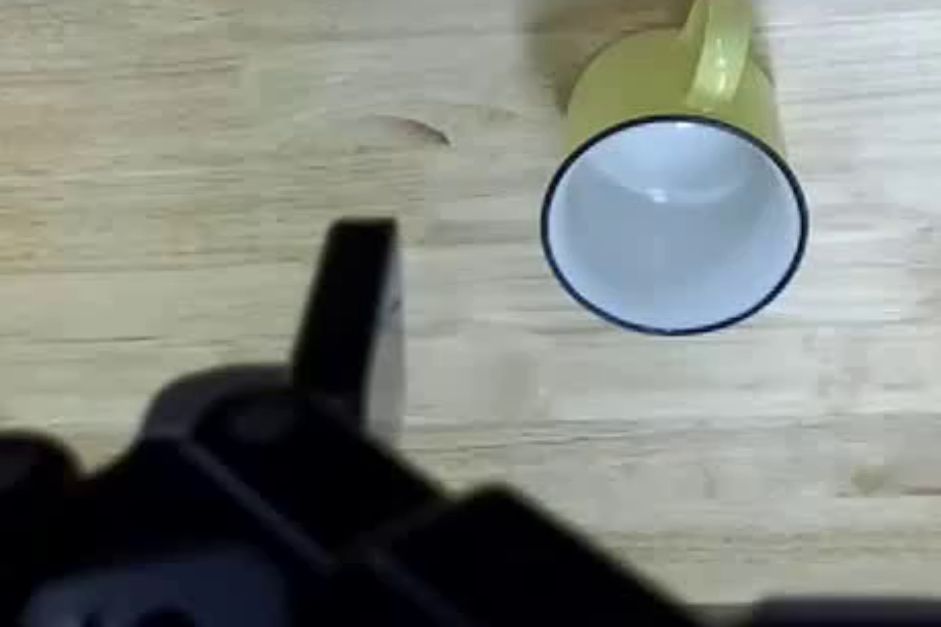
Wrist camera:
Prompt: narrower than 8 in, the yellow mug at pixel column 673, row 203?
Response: Yes.

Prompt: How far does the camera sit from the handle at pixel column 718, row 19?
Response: Roughly 53.3 cm.

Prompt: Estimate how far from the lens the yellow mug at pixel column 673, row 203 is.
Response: Roughly 62.7 cm.

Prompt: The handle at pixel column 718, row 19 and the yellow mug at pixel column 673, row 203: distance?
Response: Roughly 11.9 cm.

